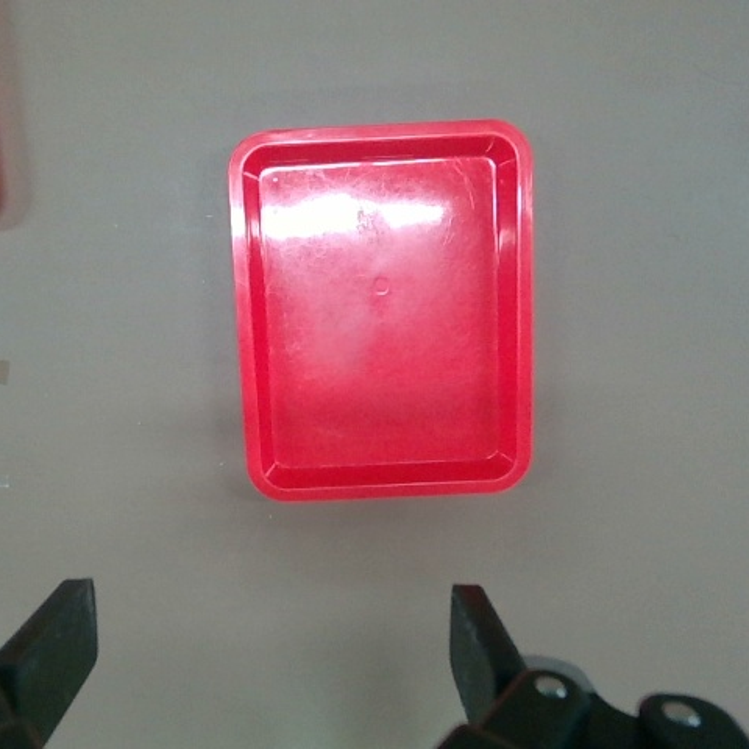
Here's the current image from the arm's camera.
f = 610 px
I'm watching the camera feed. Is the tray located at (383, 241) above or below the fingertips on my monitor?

The tray located at (383, 241) appears above the fingertips in the picture.

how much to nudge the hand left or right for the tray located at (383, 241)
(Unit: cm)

Around 7.3 cm to the right.

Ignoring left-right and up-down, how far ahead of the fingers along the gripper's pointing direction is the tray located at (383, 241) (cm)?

Estimated 40.8 cm.

